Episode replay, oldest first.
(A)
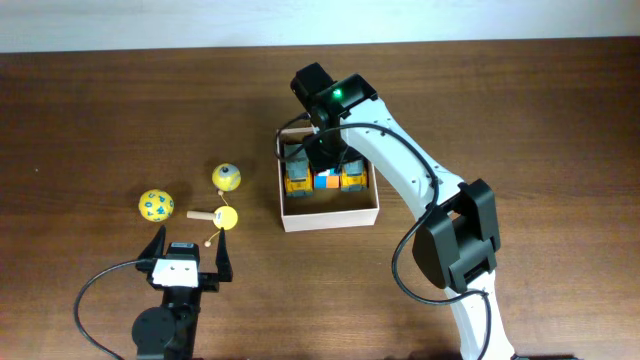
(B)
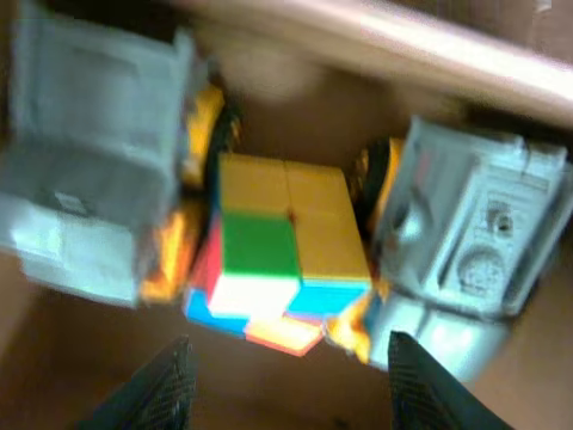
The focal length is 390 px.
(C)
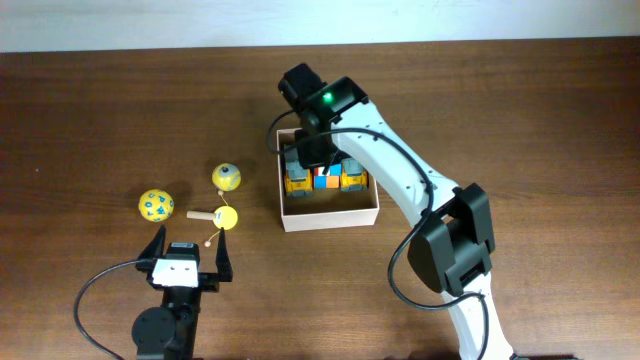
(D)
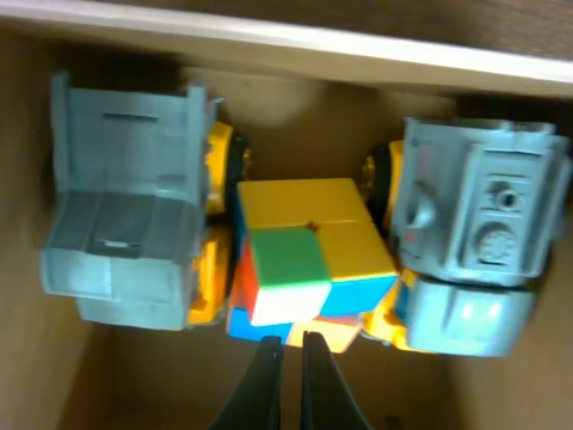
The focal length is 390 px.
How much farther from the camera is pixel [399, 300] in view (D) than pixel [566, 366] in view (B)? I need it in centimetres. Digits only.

3.7

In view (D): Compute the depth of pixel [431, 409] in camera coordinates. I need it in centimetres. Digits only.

22.0

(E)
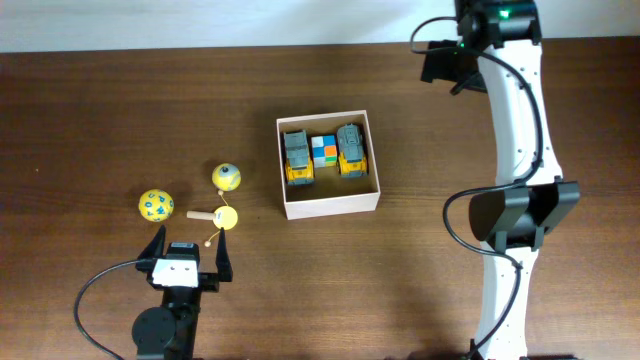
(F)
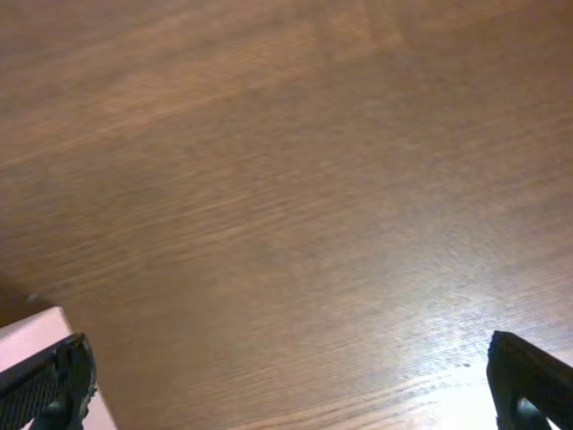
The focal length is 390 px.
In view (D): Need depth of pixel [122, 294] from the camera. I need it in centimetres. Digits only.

12.0

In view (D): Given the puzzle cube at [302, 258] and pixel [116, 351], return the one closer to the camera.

puzzle cube at [302, 258]

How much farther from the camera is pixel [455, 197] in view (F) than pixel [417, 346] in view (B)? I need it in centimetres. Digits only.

20.6

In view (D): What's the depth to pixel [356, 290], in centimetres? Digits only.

13.8

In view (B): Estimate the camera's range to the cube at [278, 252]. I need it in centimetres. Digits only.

12.4

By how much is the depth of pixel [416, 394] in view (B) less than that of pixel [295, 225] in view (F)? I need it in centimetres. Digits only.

21.2

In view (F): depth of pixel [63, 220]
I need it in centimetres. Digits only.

27.7

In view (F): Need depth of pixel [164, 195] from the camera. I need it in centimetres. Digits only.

27.9

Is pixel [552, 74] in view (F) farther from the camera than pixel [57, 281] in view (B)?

yes

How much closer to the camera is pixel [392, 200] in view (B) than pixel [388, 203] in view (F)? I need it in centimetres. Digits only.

15.6

